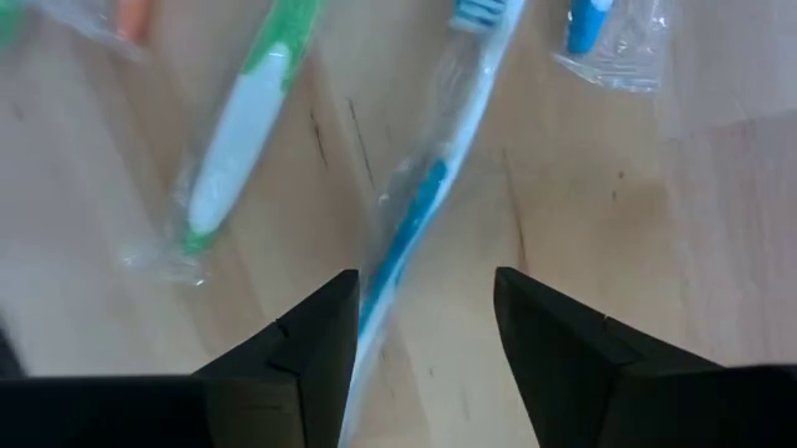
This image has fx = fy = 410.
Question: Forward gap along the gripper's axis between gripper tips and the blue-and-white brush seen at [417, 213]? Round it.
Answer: about 2 cm

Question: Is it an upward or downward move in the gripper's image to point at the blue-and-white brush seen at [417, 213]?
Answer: up

